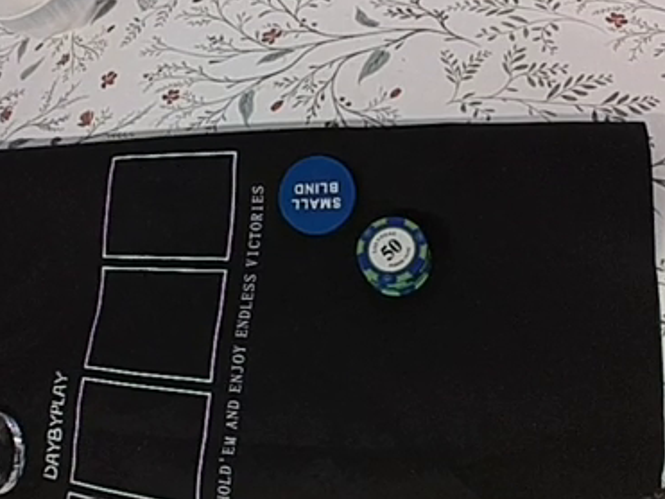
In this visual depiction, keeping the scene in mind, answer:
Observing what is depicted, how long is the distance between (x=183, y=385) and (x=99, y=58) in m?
0.305

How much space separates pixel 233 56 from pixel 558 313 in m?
0.303

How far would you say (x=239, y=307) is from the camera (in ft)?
1.209

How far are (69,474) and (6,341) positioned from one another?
0.372 feet

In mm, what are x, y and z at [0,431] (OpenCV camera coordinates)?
(-233, 128, 374)

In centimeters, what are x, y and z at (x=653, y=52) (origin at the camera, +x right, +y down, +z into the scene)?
(22.0, -13.4, 36.4)

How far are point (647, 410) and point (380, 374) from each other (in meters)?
0.148

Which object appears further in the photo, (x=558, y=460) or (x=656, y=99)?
(x=656, y=99)

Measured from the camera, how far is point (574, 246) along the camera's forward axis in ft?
1.069

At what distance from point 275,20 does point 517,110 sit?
0.671 ft

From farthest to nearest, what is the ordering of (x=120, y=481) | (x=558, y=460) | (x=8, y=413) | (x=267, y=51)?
(x=267, y=51) > (x=8, y=413) > (x=120, y=481) > (x=558, y=460)

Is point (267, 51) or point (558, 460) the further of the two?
point (267, 51)

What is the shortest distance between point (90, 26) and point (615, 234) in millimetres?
479

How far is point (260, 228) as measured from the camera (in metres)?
0.382

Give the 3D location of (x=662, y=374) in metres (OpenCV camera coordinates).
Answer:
(0.178, 0.069, 0.293)

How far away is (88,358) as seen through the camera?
1.253 feet

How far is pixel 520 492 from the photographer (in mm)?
291

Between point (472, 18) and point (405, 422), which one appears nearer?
point (405, 422)

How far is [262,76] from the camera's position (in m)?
0.436

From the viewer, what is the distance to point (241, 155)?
393mm

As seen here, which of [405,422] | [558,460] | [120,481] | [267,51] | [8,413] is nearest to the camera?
[558,460]

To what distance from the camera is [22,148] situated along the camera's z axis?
1.467ft

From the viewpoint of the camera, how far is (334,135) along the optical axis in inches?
15.10
